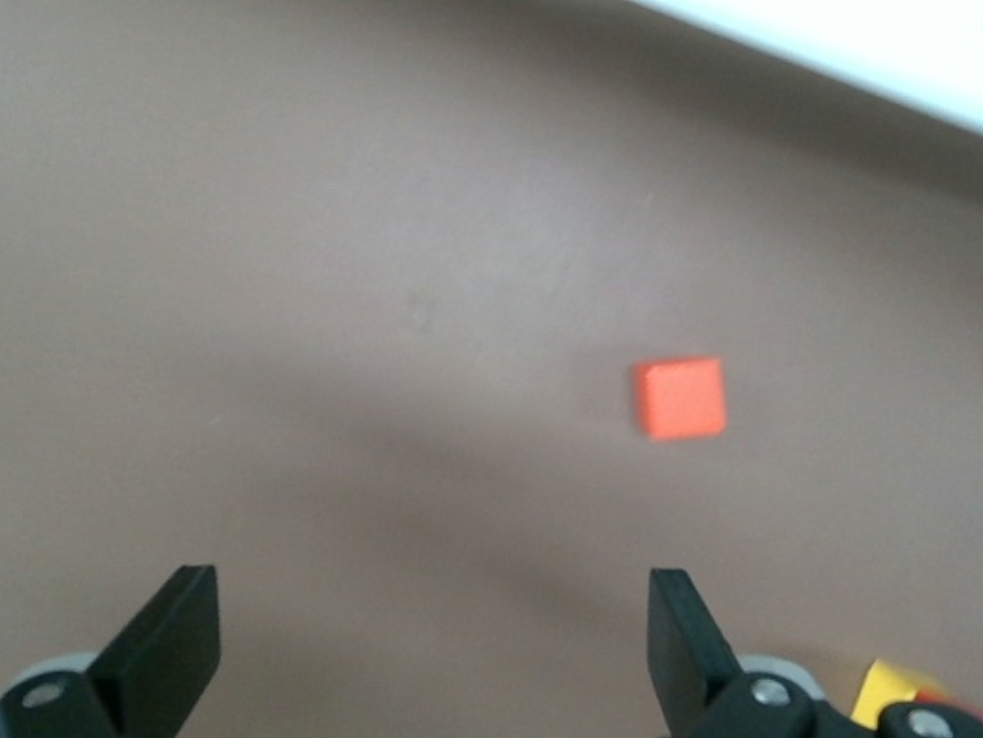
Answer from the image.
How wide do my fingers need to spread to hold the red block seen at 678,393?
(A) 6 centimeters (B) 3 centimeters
A
